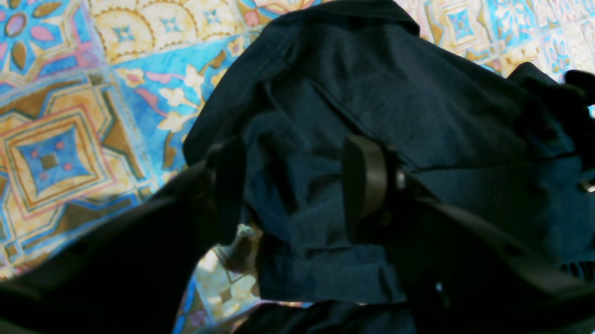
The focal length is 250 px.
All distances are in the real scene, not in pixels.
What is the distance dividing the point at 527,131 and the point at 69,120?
1.235 ft

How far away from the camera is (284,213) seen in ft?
0.582

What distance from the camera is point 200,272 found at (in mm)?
164

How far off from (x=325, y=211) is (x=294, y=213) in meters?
0.023

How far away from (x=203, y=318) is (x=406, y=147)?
197 mm

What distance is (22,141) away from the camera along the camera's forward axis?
136 mm

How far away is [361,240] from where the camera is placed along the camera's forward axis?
92mm

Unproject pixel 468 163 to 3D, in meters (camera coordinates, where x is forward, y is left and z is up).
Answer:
(0.225, -0.149, 0.005)

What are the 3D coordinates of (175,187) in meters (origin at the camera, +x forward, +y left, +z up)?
(0.081, 0.041, -0.006)

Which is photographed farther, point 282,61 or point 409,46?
point 409,46

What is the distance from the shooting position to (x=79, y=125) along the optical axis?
0.146 metres

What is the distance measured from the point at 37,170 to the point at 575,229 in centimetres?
44.6

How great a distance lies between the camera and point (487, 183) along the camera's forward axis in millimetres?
221

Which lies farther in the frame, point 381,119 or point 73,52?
point 381,119

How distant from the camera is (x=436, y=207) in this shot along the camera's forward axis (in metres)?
0.071

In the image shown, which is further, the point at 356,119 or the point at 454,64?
the point at 454,64

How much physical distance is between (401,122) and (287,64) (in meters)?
0.103

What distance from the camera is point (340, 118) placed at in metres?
0.195

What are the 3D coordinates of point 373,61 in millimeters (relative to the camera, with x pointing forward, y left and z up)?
(208, -59, 89)

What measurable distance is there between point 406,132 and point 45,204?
0.246 m

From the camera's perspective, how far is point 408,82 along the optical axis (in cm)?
21.4
